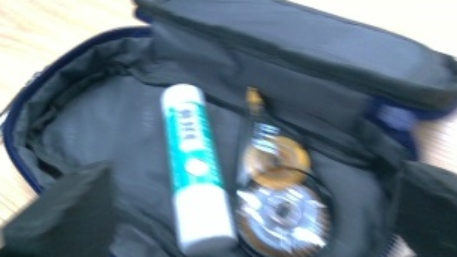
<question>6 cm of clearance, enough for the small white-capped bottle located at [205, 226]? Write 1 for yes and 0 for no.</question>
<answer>1</answer>
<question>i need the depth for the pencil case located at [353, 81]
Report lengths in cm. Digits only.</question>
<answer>15.4</answer>
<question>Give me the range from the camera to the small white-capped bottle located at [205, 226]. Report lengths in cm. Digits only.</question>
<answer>14.2</answer>
